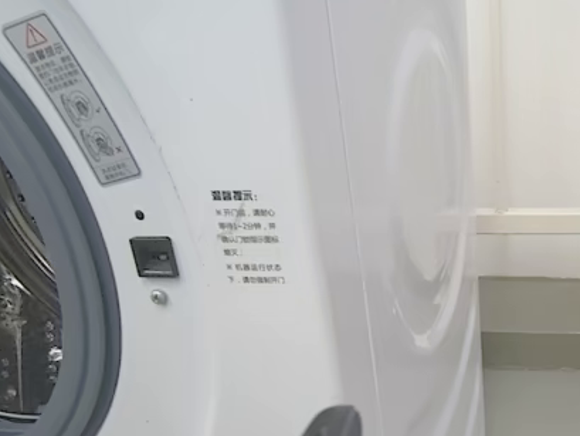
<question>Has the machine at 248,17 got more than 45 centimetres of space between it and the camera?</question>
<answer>no</answer>
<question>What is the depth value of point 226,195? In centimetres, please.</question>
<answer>33.9 centimetres</answer>
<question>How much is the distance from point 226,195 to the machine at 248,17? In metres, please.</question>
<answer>0.078 metres</answer>
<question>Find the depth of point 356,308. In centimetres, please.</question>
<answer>36.9 centimetres</answer>
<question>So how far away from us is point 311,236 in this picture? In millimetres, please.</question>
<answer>331 millimetres</answer>
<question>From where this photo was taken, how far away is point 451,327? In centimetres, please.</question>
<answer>57.4 centimetres</answer>
